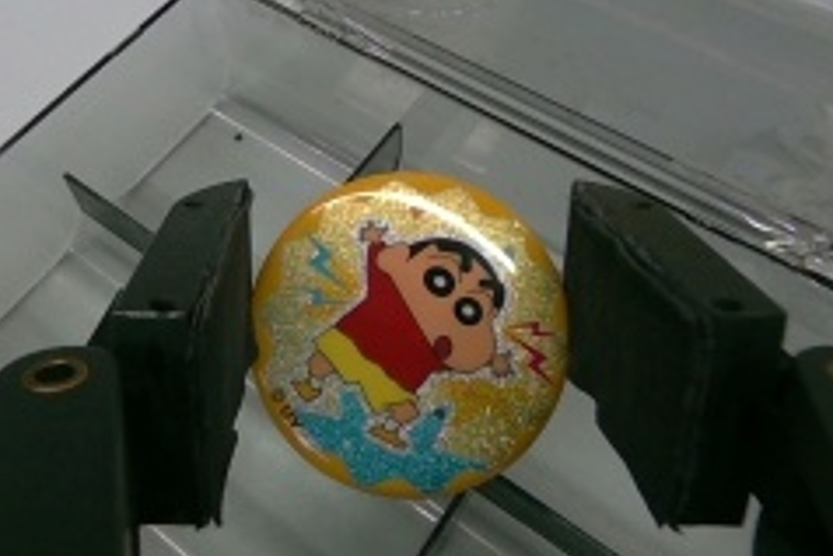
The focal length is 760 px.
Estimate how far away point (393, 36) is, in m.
0.18
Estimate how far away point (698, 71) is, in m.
0.22
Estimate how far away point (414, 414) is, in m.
0.08
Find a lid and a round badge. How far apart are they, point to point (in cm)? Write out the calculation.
Lid: pixel (712, 36), depth ≈ 22.7 cm
Round badge: pixel (411, 323), depth ≈ 8.6 cm
Difference in the image plane ≈ 12.0 cm
Depth difference = 22.7 - 8.6 = 14.1 cm
Total distance = √(difference in the image plane² + depth difference²) = √(12.0² + 14.1²) = 18.5 cm
